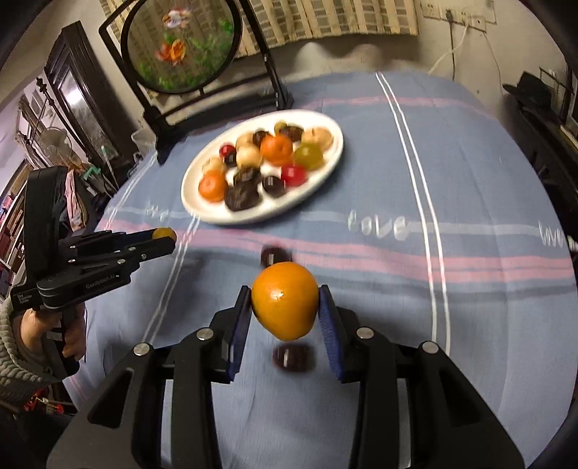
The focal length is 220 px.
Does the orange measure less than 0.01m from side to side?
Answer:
no
